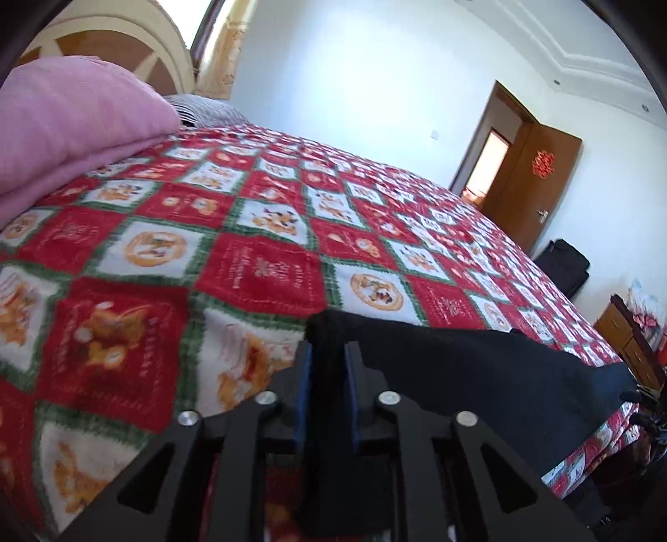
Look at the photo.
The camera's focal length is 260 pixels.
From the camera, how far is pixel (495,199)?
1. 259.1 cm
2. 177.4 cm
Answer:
1
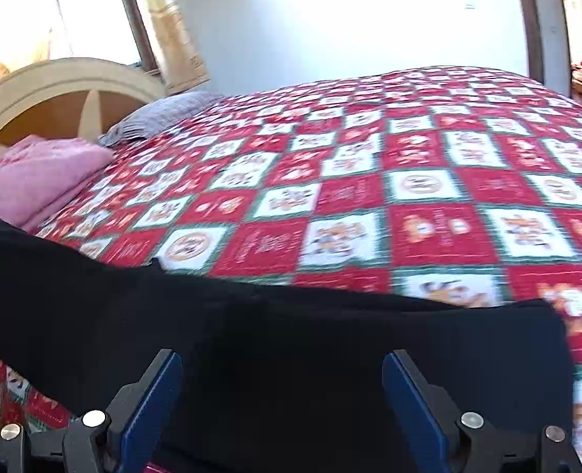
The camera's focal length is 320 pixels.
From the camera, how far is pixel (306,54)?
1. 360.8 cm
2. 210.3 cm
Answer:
2
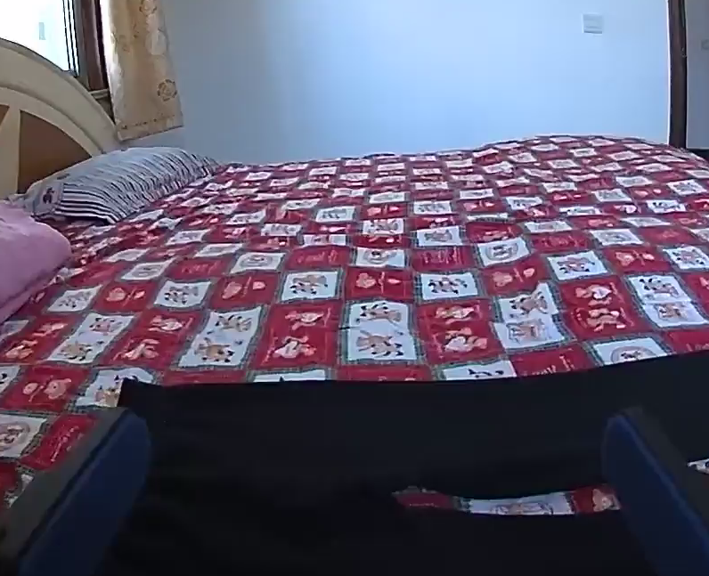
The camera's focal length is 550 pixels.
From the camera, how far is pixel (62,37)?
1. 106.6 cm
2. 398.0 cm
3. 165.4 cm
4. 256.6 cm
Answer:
3
